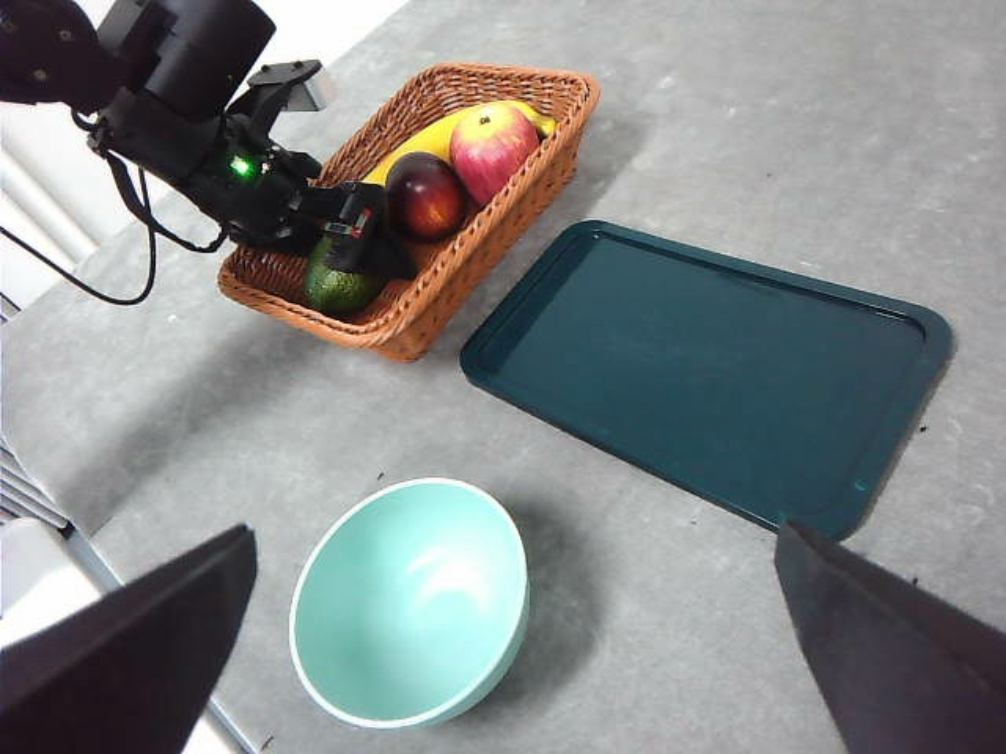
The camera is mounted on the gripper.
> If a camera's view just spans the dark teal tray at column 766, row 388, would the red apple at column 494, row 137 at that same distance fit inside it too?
Yes
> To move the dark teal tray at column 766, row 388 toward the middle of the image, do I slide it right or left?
Left
